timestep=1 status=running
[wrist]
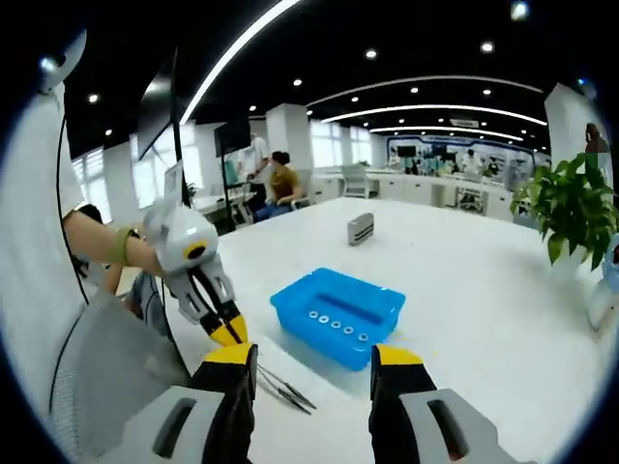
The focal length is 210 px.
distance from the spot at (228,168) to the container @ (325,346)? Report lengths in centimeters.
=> 197.9
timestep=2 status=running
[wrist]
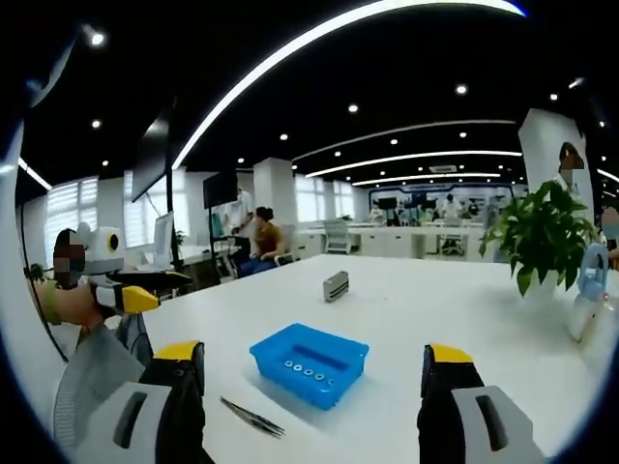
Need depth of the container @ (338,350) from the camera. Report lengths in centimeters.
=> 32.7
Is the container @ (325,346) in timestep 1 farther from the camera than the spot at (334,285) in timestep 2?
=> no
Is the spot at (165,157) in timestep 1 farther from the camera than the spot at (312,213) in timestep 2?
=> no
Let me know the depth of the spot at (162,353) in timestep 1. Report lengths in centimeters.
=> 21.9
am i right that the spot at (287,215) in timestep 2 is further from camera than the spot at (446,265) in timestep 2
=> yes
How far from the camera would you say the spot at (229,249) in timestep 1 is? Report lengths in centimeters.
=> 64.9
